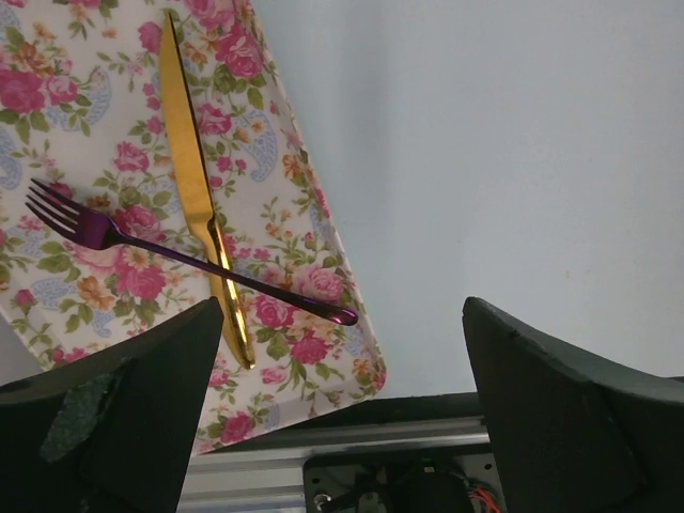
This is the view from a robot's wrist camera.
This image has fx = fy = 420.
**Question:** Reading the image from its right edge, does the purple fork at [87, 227] come later than the golden handle at [215, 250]? Format: JSON
**Answer:** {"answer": "yes"}

**Question:** Suppose the golden handle at [215, 250] is pushed on its left side, camera view. Does it slide toward the purple fork at [87, 227]? Format: JSON
**Answer:** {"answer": "no"}

